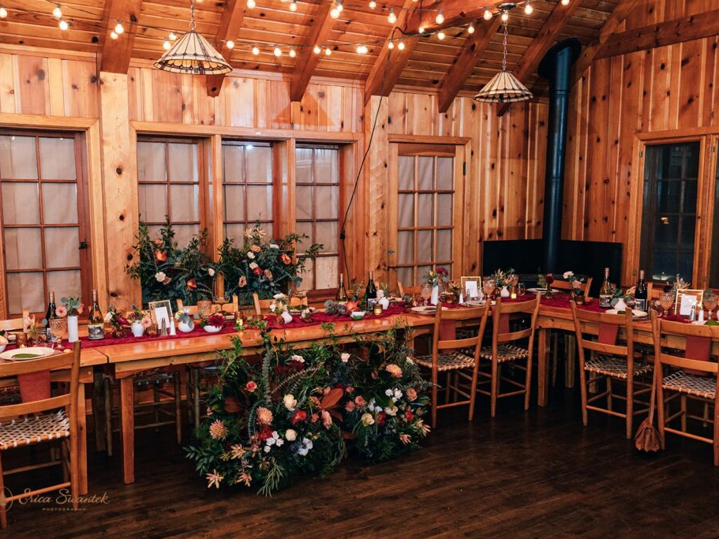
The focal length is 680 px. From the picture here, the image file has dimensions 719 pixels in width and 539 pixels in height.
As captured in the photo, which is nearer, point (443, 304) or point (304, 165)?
point (443, 304)

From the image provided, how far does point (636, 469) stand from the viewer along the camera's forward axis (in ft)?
14.0

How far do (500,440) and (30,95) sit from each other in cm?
443

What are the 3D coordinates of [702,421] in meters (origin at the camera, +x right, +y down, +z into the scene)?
(2.64, 1.18, 5.18)

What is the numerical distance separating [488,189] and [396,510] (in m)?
4.80

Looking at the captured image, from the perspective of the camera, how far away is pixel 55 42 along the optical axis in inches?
209

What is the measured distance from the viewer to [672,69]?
6.70 m

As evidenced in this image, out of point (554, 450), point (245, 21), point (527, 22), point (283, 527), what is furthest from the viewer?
point (527, 22)

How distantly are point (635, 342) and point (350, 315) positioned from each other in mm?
2465

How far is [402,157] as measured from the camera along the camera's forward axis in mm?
7224

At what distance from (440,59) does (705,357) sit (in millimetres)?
3917

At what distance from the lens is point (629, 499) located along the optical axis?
3.86 meters

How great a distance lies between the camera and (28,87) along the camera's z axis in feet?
17.4

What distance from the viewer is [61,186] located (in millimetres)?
5724

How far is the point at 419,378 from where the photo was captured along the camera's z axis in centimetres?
468

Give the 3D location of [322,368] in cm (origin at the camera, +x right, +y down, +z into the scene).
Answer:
(-23, 62, 423)

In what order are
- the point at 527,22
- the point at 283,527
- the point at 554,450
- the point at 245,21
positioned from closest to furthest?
the point at 283,527
the point at 554,450
the point at 245,21
the point at 527,22

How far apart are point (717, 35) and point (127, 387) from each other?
5.98m

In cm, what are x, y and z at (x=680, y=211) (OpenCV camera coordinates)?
(324, -58, 678)

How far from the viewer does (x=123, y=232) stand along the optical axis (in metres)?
5.74

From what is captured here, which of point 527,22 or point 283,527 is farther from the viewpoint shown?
point 527,22

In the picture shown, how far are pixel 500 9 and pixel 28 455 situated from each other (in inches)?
180

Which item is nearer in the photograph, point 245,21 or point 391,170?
point 245,21
